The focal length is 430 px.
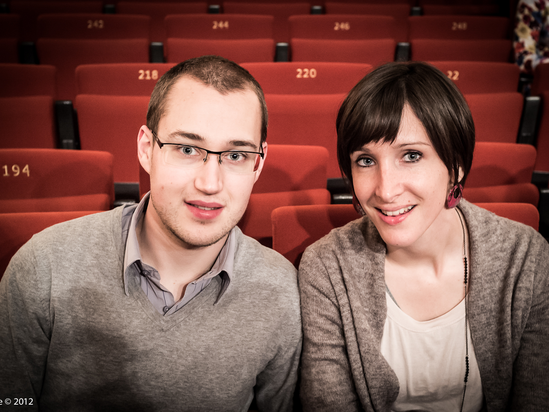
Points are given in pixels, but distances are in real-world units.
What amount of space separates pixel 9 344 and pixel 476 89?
1169mm

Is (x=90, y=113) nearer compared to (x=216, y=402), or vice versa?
(x=216, y=402)

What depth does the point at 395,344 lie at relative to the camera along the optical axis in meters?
0.49

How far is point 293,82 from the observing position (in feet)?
3.47

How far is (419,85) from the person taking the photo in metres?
0.45

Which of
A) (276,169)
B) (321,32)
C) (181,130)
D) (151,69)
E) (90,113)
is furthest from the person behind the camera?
(321,32)

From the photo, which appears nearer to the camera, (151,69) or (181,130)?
(181,130)

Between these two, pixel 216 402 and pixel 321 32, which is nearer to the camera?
pixel 216 402

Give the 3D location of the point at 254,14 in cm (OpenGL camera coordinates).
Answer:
(-7, 66, -148)

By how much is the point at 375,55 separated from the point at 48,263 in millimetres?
1096

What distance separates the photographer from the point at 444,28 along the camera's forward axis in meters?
1.46

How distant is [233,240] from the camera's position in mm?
500

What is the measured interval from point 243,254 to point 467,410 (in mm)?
321

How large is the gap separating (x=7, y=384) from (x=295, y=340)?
31 centimetres

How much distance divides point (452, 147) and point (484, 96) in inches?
23.7

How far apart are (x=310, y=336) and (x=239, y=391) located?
0.32 ft

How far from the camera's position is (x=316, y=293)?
0.49 meters

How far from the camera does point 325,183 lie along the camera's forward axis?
0.71m

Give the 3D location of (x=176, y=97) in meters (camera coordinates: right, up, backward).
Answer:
(-0.10, 0.11, -0.45)

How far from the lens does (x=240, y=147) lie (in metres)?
0.45

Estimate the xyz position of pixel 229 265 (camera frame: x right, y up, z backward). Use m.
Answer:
(-0.05, -0.07, -0.47)

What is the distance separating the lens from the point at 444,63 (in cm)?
114

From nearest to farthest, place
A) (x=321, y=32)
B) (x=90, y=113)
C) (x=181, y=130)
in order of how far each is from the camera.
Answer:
(x=181, y=130), (x=90, y=113), (x=321, y=32)
